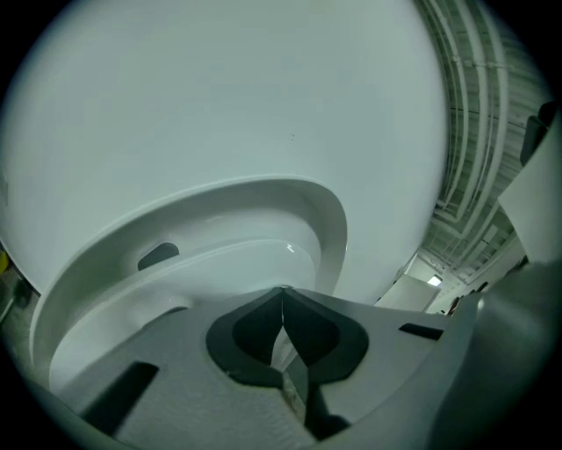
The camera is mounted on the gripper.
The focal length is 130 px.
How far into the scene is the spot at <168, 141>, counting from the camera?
About 12.4 cm.
